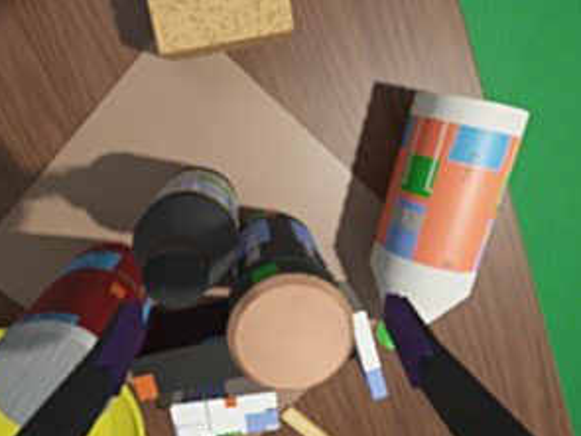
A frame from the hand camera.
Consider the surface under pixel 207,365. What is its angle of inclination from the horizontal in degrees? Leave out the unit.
0
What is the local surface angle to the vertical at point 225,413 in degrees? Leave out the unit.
90
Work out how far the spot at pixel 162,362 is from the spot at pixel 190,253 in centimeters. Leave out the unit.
13.2
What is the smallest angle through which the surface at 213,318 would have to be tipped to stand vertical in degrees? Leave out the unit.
0
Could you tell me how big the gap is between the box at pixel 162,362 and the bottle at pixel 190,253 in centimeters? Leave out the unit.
5.1
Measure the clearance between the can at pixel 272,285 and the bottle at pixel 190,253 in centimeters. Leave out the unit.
0.6
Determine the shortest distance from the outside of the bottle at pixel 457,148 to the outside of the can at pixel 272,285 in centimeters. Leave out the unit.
3.5
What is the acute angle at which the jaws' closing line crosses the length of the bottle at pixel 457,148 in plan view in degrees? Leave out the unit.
77
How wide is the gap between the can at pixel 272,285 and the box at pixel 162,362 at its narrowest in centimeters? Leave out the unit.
1.2
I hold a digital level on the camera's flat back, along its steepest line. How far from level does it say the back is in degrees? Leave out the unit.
18
